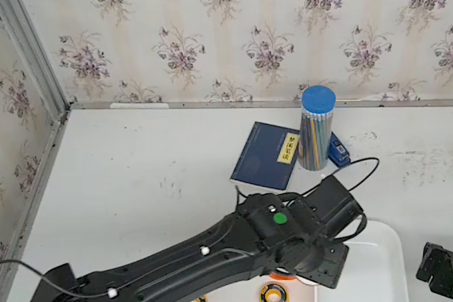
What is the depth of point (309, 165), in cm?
108.8
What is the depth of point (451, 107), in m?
1.244
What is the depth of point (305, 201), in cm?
60.2
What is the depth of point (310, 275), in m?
0.693
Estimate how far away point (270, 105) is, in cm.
125.9
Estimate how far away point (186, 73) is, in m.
1.204
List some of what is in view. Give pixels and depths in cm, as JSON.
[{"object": "yellow black tape roll", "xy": [273, 299], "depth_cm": 90.4}]
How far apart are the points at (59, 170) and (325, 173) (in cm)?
61.2
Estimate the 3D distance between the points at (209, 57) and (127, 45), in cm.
19.3
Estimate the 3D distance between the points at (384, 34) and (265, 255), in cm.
77.5
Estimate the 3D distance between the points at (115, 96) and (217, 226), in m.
0.837
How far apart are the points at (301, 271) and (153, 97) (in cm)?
76.0
